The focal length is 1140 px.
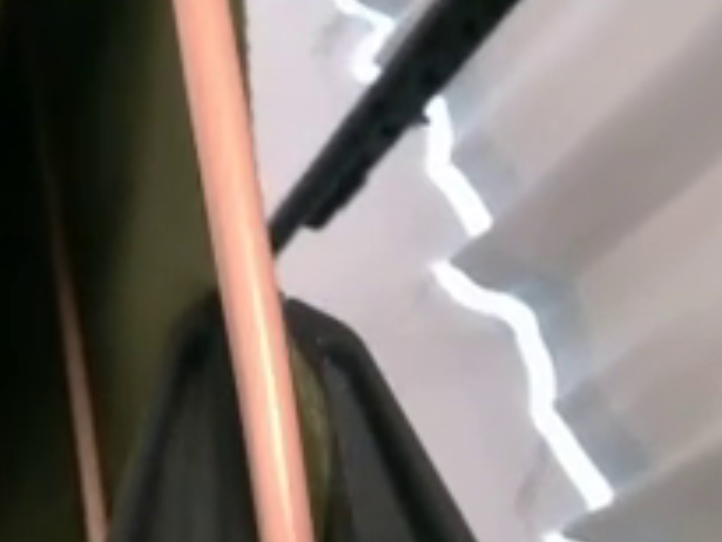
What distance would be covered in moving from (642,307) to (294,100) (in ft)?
1.919

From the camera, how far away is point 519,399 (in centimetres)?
161.0

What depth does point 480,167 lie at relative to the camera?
1.755 m

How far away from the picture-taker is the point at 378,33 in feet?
6.134

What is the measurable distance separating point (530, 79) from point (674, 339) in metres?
0.434

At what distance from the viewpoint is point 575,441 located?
1584 millimetres

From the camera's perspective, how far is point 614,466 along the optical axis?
1.543m

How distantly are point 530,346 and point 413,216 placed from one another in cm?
25.2

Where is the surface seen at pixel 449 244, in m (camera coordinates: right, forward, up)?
(0.120, 1.711, 0.037)

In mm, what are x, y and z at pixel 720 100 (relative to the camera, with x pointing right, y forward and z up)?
(407, 1429, 195)

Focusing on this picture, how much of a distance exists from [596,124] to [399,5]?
18.03 inches

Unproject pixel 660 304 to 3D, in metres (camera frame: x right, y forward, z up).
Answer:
(0.364, 1.503, -0.045)

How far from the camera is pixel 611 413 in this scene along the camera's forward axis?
1.547 m

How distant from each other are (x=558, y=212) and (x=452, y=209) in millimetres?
213

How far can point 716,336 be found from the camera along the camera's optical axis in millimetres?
1433

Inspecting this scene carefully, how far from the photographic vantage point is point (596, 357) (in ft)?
5.176

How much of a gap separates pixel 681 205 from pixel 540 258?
0.208m

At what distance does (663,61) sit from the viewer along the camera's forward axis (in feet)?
4.758
